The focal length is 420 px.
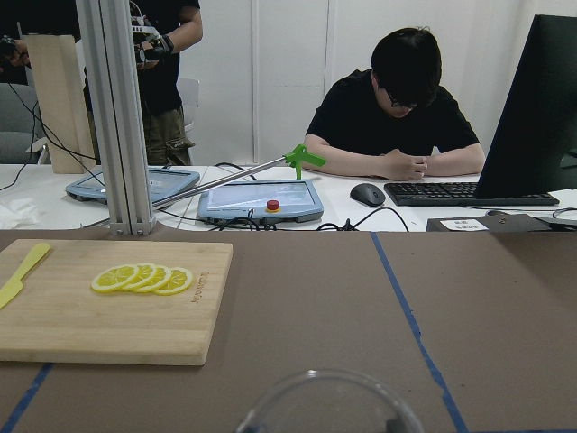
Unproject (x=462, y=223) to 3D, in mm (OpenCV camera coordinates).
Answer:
(350, 17, 845)

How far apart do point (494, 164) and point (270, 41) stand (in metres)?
1.927

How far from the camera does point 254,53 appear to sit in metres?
2.400

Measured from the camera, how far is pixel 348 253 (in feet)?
2.140

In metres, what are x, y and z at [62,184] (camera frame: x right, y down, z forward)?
(-0.653, -0.088, 1.198)

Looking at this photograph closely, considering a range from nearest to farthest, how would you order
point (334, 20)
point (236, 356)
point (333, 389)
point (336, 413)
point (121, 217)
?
point (336, 413), point (333, 389), point (236, 356), point (121, 217), point (334, 20)

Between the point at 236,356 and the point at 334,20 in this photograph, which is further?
the point at 334,20

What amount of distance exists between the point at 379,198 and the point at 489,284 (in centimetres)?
53.9

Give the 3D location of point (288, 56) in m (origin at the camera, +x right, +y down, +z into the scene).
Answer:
(-0.004, -0.920, 2.418)

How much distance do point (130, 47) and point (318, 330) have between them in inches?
17.86

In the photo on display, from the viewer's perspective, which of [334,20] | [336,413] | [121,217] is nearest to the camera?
[336,413]

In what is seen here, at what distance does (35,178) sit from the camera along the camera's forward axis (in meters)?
1.240

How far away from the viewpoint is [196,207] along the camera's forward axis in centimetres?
105.3

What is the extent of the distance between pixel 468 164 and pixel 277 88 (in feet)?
4.825

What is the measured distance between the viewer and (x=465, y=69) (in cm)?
250.1

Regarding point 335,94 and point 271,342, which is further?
point 335,94

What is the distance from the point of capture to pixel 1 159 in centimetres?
217.6

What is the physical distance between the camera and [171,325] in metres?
0.459

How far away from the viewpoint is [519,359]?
0.447 metres

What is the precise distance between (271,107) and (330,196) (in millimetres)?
1523

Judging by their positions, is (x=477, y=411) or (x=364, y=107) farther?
(x=364, y=107)

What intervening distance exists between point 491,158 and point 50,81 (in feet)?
3.818

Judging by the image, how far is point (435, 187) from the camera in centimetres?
117.9
